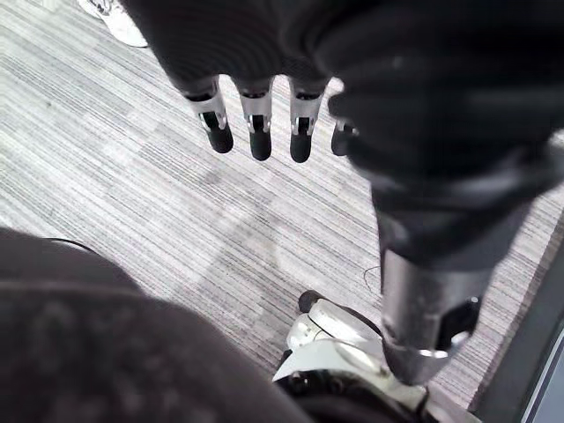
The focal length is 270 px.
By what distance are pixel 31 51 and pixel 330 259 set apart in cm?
91.1

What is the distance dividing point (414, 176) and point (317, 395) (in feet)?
0.541

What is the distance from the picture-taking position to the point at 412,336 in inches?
3.76

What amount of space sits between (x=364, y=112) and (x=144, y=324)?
0.083 meters

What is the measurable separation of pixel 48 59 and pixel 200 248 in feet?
2.060

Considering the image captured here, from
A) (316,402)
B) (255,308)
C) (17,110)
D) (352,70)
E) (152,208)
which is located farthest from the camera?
(17,110)

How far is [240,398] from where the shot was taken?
0.073 m

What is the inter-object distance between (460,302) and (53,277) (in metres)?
0.141

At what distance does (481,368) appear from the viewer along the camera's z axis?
526 mm

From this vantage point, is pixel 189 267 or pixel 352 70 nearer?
pixel 352 70

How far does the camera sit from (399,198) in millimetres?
69

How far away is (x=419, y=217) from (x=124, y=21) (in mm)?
841

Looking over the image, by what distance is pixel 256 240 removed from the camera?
580mm

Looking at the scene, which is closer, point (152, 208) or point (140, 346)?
point (140, 346)

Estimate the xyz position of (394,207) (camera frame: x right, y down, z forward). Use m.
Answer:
(0.028, -0.003, 0.072)

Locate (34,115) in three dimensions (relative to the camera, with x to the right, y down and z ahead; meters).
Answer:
(-0.611, -0.251, 0.635)

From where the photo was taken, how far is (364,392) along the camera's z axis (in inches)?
6.74

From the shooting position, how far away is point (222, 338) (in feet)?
0.303

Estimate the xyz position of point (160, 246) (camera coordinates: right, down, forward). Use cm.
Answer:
(-27.9, 5.8, 57.7)

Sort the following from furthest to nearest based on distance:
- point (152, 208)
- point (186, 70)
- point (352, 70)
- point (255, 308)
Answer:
point (152, 208)
point (255, 308)
point (186, 70)
point (352, 70)

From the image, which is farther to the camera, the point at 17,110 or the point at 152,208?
the point at 17,110

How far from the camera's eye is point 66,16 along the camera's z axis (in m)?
0.685

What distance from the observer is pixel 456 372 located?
1.721ft
